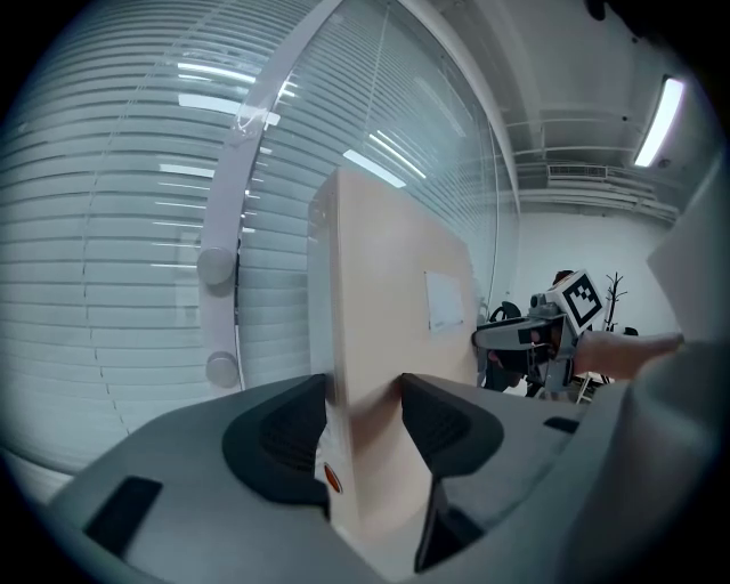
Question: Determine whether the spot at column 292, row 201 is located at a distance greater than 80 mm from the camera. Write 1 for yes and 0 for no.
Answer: 1

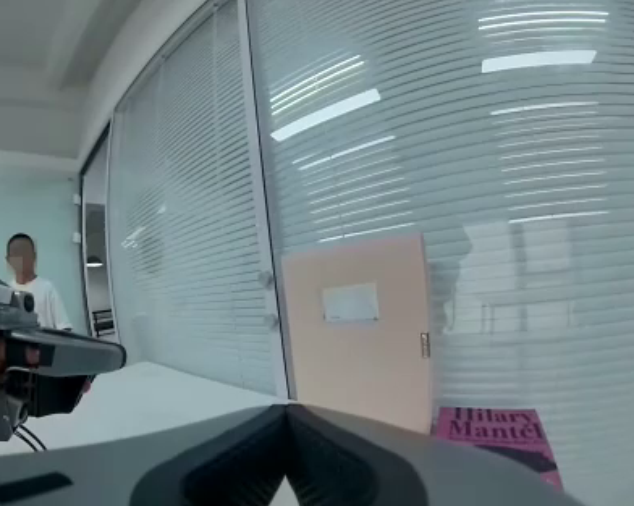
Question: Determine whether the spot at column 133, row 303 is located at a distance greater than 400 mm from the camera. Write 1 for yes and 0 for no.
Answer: 1

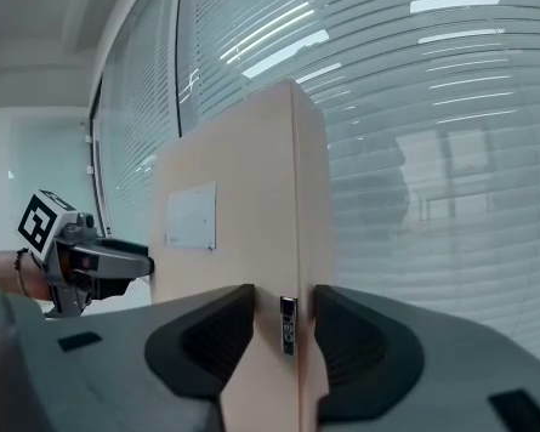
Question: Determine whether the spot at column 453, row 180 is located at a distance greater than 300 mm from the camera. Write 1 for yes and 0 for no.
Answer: 0

